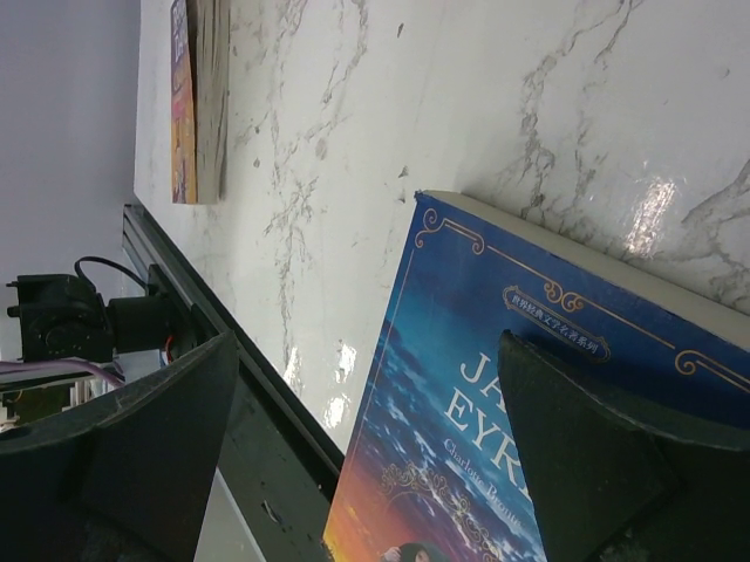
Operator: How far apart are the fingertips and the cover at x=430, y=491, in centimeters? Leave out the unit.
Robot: 7.9
